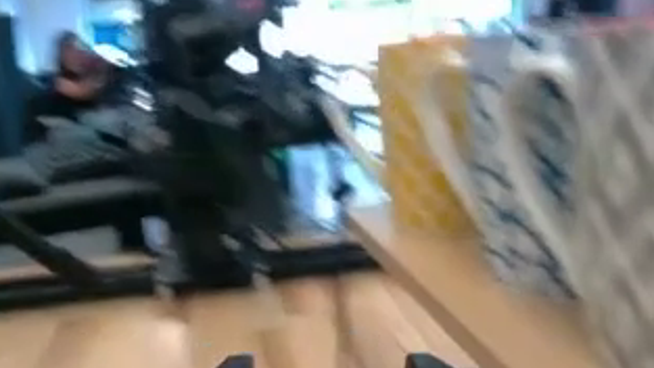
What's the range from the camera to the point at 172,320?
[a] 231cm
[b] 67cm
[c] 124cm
[b] 67cm
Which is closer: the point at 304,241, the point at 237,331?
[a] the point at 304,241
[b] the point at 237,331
[b] the point at 237,331
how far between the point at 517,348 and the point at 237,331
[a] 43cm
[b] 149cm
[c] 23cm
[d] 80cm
[a] 43cm
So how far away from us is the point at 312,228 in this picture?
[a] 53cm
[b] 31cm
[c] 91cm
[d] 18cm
[c] 91cm
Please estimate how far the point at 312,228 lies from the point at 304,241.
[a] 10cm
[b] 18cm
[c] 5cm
[c] 5cm
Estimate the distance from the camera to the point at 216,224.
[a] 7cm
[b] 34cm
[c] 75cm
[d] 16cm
[c] 75cm
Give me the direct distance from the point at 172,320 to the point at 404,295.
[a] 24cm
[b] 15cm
[a] 24cm
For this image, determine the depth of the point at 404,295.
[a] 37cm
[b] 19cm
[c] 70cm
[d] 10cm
[c] 70cm
